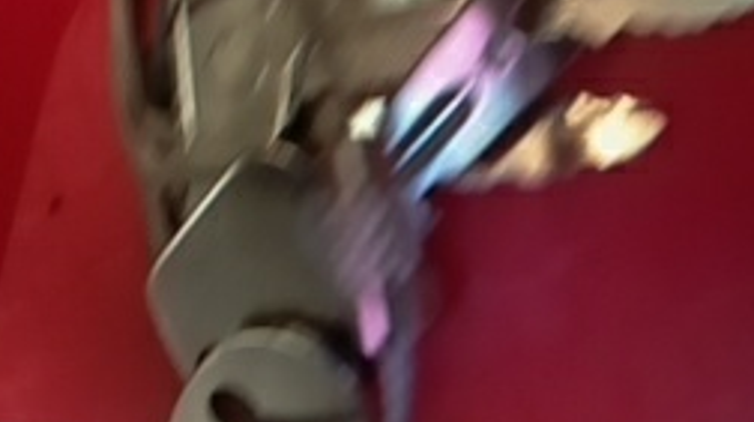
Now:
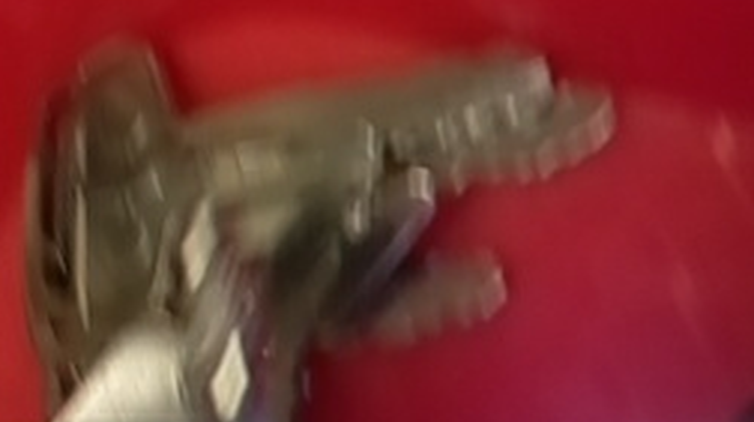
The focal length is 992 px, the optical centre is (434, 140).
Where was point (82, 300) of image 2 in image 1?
[187, 125]
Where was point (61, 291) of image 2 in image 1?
[165, 114]
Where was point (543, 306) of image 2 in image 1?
[692, 164]
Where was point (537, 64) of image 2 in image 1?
out of view
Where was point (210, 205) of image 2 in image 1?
[339, 37]
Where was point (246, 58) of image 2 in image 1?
out of view
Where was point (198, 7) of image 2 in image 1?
out of view
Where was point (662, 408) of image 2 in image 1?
out of view
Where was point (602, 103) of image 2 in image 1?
out of view
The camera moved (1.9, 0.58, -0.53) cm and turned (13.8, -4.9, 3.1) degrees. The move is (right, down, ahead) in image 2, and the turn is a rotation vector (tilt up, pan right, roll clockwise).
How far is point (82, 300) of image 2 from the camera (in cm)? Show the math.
Match in image 1: (187, 125)
Lens distortion: small
Without the rotation = (187, 125) rotated by (-13.8, 4.9, -3.1) degrees = (276, 377)
Shift in x = 276 − 82 = 194 px
Pixels from centre = 276 − 434 = -158 px
Depth = (focal length × move right − pixels from centre × move ahead) / shift = (992 × 1.9 − (-158) × (-0.53)) / 194 = (1884.8 − 83.74) / 194 = 1801.06 / 194 = 9.3 cm
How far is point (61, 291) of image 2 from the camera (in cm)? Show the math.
Match in image 1: (165, 114)
Lens distortion: small
Without the rotation = (165, 114) rotated by (-13.8, 4.9, -3.1) degrees = (255, 367)
Shift in x = 255 − 61 = 194 px
Pixels from centre = 255 − 434 = -179 px
Depth = (focal length × move right − pixels from centre × move ahead) / shift = (992 × 1.9 − (-179) × (-0.53)) / 194 = (1884.8 − 94.87) / 194 = 1789.93 / 194 = 9.2 cm
